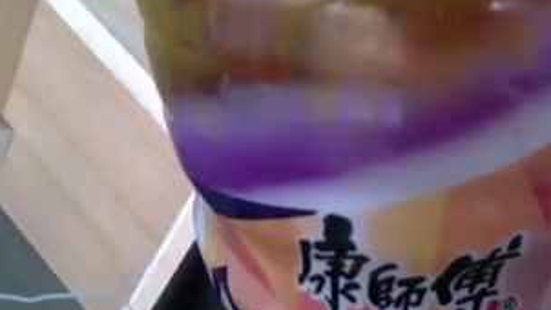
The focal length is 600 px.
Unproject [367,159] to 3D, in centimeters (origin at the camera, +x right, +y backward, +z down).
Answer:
(0.9, -6.1, 0.1)

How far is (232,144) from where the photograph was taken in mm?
68

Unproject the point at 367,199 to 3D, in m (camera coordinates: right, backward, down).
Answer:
(0.010, -0.063, 0.005)

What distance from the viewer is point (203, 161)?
0.073 metres

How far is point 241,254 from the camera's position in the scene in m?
0.076

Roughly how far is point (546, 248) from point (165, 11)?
50 mm

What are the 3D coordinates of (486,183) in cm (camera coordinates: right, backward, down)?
(2.2, -6.1, 0.3)

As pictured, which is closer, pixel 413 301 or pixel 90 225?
pixel 413 301

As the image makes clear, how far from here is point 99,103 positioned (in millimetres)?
1184

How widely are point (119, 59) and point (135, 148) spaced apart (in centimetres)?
79.8

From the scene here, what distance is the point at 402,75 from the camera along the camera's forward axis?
0.057 metres

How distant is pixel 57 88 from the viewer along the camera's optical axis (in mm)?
1249

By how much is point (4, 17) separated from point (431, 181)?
4.196 ft

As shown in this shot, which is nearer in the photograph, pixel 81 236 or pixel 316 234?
pixel 316 234

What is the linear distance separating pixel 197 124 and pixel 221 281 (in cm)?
2.4

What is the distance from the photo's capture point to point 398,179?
61mm

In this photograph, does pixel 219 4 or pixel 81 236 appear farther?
pixel 81 236

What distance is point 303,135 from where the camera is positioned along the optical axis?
0.205 ft

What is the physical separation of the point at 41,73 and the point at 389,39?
4.288 ft

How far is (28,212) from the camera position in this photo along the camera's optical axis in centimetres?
139.2
